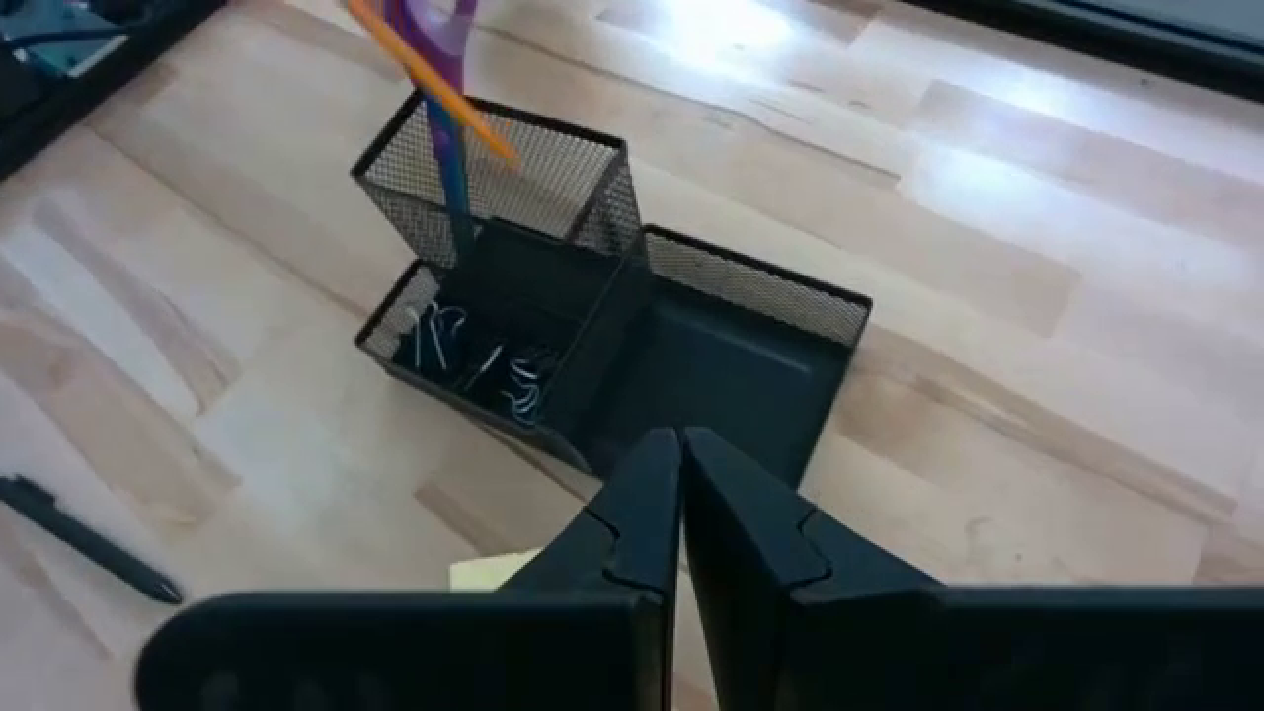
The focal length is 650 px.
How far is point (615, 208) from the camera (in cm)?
25.6
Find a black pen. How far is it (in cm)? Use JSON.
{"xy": [103, 552], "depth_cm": 30.5}
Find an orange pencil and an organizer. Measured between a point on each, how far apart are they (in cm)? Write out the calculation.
Orange pencil: pixel (459, 107), depth: about 25.7 cm
Organizer: pixel (686, 336), depth: about 31.3 cm
Offset in the image plane: about 13.2 cm
Depth offset = 31.3 - 25.7 = 5.6 cm
Straight-line distance = sqrt(offset in the image plane^2 + depth offset^2) = sqrt(13.2^2 + 5.6^2) = 14.3 cm
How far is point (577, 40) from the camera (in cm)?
42.4
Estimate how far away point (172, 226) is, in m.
0.401
